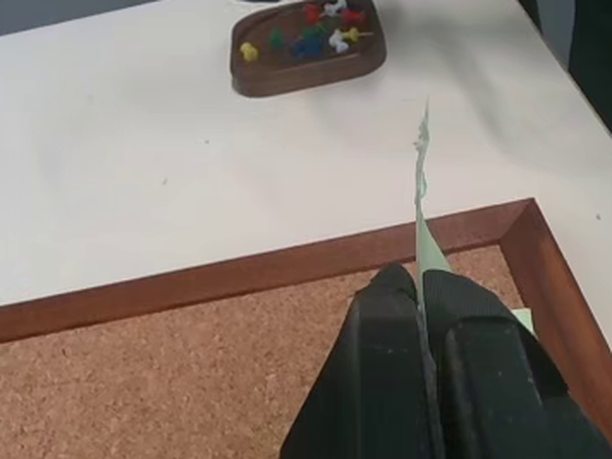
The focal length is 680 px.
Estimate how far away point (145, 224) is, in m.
0.301
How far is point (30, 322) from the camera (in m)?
0.245
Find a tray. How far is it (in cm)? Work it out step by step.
Position in the image: (306, 52)
Opposite edges: (228, 60), (382, 29)
Size in the image = √((382 - 228)² + (60 - 29)²) = 157 px
Actual size ≈ 8.9 cm
Distance = focal length · actual size / size in the image = 680 · 8.9 / 157 = 38.5 cm
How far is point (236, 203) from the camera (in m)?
0.301
